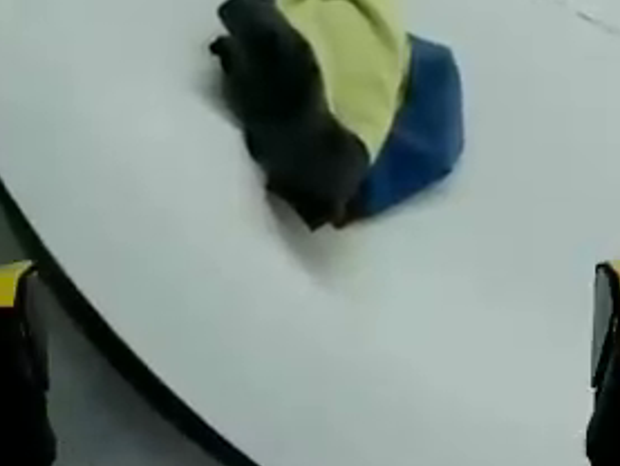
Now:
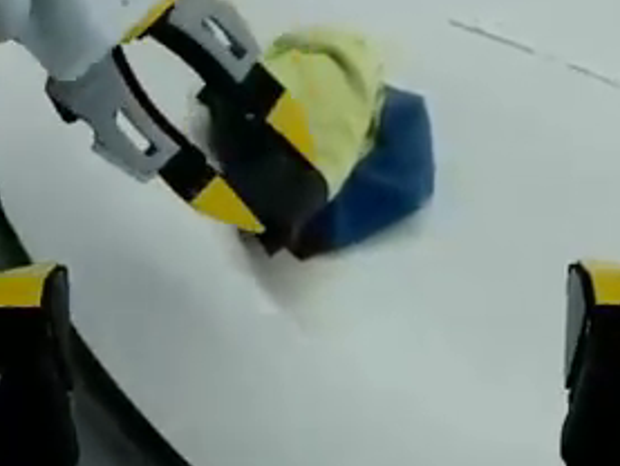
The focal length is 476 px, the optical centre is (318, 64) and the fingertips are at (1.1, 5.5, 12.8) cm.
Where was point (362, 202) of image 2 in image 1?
[394, 165]
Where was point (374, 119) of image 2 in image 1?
[405, 75]
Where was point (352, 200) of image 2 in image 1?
[387, 164]
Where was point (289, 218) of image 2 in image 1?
[328, 187]
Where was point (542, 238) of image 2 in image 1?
[564, 205]
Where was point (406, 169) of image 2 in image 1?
[437, 129]
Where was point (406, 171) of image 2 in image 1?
[437, 131]
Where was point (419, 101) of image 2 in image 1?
[447, 54]
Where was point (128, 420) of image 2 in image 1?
[157, 396]
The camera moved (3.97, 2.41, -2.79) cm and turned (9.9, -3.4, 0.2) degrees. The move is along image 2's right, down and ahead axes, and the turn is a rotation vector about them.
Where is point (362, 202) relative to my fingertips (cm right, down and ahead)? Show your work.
Match in image 1: (394, 165)
Lens distortion: small
Corrected for the turn = (394, 165) rotated by (-9.9, 3.4, -0.2) degrees = (429, 257)
Shift in x = 429 - 362 = 67 px
Pixels from centre = 429 - 318 = 111 px
Depth = (focal length * move right - pixels from centre * move ahead) / shift = (476 * 3.97 - 111 * (-2.79)) / 67 = (1889.72 - (-309.69)) / 67 = 2199.41 / 67 = 32.8 cm
Right of the camera ~ 3.1 cm
Down from the camera ~ 9.8 cm
Offset = (right, down, depth) - fingertips = (3.1, 9.8, 32.8) - (1.1, 5.5, 12.8) = (2.0, 4.3, 20.0) cm
Is that point where the fingertips would close? no
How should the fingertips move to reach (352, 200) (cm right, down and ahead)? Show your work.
Match in image 1: (387, 164)
Lens distortion: small
Corrected for the turn = (387, 164) rotated by (-9.9, 3.4, -0.2) degrees = (421, 255)
Shift in x = 421 - 352 = 69 px
Pixels from centre = 421 - 318 = 103 px
Depth = (focal length * move right - pixels from centre * move ahead) / shift = (476 * 3.97 - 103 * (-2.79)) / 69 = (1889.72 - (-287.37)) / 69 = 2177.09 / 69 = 31.6 cm
Right of the camera ~ 2.3 cm
Down from the camera ~ 9.3 cm
Offset = (right, down, depth) - fingertips = (2.3, 9.3, 31.6) - (1.1, 5.5, 12.8) = (1.2, 3.8, 18.8) cm
Is that point where the fingertips would close? no
